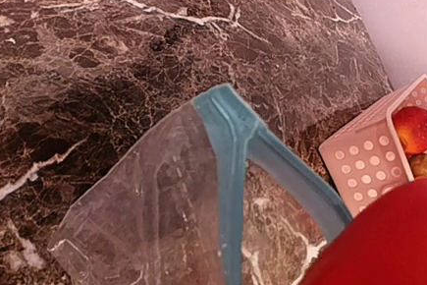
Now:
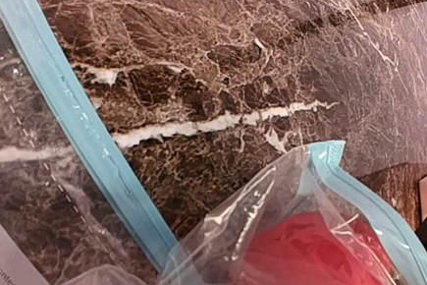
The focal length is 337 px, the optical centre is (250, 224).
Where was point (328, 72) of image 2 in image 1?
[56, 109]
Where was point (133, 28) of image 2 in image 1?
out of view
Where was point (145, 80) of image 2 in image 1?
out of view
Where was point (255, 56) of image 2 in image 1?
out of view
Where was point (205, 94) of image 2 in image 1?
out of view
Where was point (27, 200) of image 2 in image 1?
out of view
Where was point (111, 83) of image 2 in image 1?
out of view
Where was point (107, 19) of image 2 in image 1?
out of view
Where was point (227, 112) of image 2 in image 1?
out of view
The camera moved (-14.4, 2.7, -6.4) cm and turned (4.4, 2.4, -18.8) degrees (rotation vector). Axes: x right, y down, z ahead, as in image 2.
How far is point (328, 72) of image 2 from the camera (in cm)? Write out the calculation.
Same point in image 1: (56, 109)
Lens distortion: too large to triangulate
Estimated depth: about 22.2 cm
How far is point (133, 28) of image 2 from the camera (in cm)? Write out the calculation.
Same point in image 1: out of view, so can't triangulate
Estimated depth: about 11.1 cm
